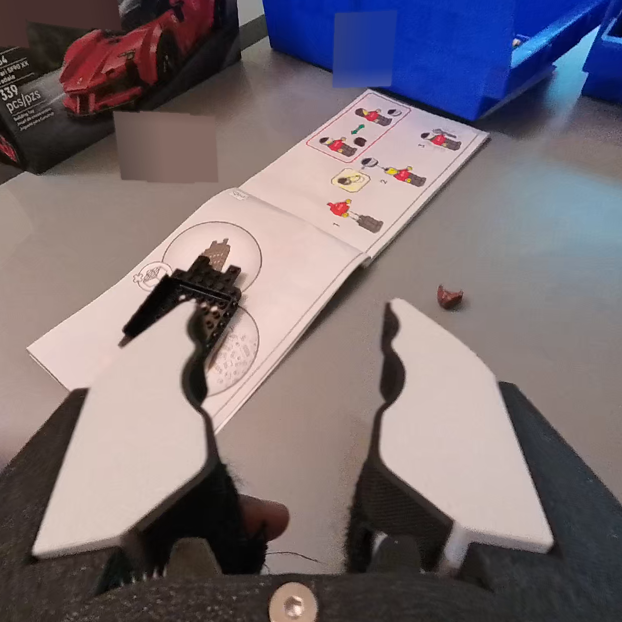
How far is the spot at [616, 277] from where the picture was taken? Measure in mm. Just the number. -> 272
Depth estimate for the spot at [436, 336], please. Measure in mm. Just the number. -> 108
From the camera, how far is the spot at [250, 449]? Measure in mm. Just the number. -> 202
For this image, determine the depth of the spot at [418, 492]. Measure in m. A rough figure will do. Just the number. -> 0.07
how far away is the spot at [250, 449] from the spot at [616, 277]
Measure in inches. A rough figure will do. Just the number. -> 10
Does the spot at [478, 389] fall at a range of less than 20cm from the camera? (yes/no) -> yes
